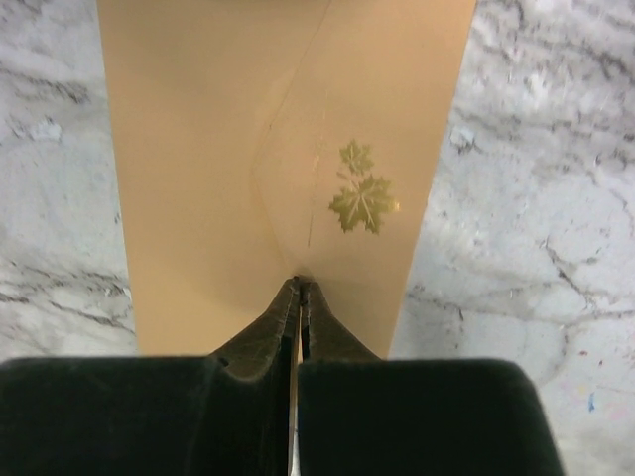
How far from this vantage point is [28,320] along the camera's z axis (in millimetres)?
178

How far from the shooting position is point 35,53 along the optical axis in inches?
4.94

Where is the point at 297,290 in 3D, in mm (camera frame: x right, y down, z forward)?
(-8, 17, 134)

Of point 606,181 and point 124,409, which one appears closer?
point 124,409

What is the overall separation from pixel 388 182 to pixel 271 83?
49 mm

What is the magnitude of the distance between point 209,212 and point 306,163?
4.1cm

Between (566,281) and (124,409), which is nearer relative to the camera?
(124,409)

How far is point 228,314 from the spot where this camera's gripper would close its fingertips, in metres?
0.036

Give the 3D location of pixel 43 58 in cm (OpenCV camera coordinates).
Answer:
(-9.1, -6.0, 12.6)

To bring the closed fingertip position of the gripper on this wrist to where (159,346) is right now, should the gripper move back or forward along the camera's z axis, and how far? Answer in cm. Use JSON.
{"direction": "forward", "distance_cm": 2.4}

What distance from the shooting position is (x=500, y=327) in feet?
0.499

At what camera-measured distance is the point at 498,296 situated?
0.146 m

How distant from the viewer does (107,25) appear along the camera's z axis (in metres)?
0.119

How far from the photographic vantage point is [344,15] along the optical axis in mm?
110

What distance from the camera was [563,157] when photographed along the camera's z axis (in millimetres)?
122

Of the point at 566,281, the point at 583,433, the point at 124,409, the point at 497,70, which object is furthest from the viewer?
the point at 583,433

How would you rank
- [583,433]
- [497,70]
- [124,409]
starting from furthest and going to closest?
1. [583,433]
2. [497,70]
3. [124,409]

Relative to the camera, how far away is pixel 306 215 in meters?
0.139

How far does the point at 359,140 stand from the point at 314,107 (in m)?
0.018

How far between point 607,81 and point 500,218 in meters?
0.049

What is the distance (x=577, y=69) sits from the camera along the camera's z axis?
0.112m

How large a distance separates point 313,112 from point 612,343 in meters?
0.144

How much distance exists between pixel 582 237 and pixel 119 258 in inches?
6.86

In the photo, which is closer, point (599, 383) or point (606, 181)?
point (606, 181)

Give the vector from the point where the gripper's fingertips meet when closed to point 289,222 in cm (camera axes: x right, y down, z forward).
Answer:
(-0.5, -2.6, -0.8)

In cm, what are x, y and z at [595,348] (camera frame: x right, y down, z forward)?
(10.9, 4.3, 15.2)

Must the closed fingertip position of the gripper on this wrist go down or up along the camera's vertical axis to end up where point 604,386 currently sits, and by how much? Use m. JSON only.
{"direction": "down", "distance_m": 0.041}
